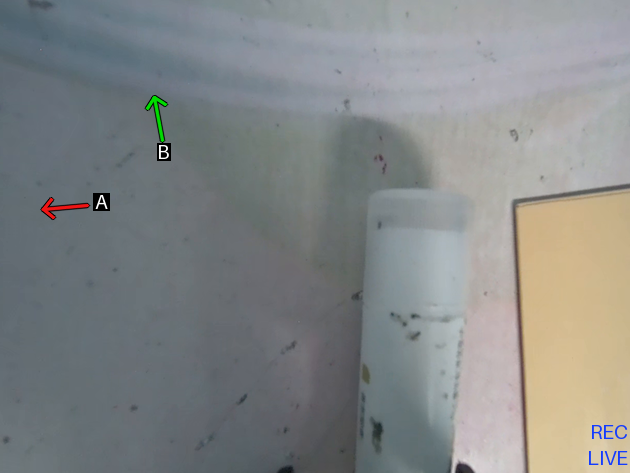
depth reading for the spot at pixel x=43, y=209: 3.4 inches
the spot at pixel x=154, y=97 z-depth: 3.5 inches
